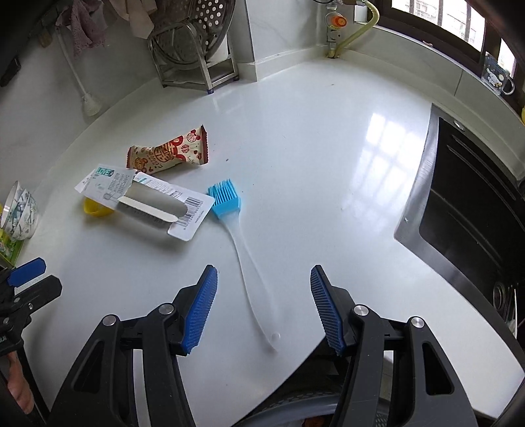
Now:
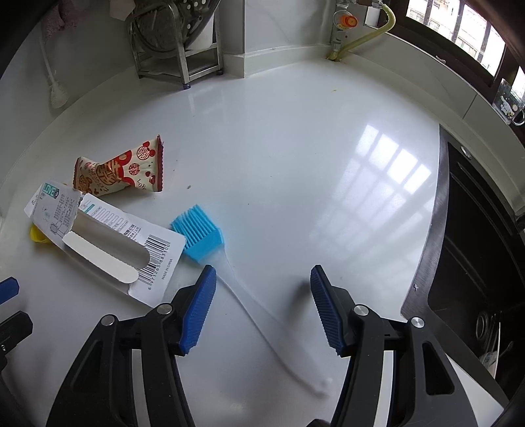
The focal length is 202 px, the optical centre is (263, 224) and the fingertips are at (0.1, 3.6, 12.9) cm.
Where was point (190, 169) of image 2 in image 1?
[226, 149]
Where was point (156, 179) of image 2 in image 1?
[202, 155]
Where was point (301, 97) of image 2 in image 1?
[305, 92]
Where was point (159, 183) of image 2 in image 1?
[205, 157]
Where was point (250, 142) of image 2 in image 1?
[268, 129]
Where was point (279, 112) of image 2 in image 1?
[288, 106]
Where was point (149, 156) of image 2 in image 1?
[196, 139]
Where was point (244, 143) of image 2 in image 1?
[263, 130]
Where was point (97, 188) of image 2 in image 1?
[152, 166]
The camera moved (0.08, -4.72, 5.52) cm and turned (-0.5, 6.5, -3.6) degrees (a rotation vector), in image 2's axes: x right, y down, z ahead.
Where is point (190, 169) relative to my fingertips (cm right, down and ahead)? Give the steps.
In image 1: (226, 149)
Lens distortion: too large to triangulate
Estimated depth ≈ 16.8 cm
Right of the camera ≈ -6.6 cm
Down from the camera ≈ -4.9 cm
From the fingertips = (right, down, depth) − fingertips = (-6.6, -4.9, 16.8) − (0.1, 3.6, 12.9) = (-6.7, -8.5, 3.9) cm
Between the fingers? no
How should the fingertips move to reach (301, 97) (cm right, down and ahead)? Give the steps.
In image 1: (305, 92)
Lens distortion: too large to triangulate
Estimated depth ≈ 24.1 cm
Right of the camera ≈ 5.4 cm
Down from the camera ≈ -17.9 cm
From the fingertips = (right, down, depth) − fingertips = (5.4, -17.9, 24.1) − (0.1, 3.6, 12.9) = (5.3, -21.5, 11.2) cm
Between the fingers? no
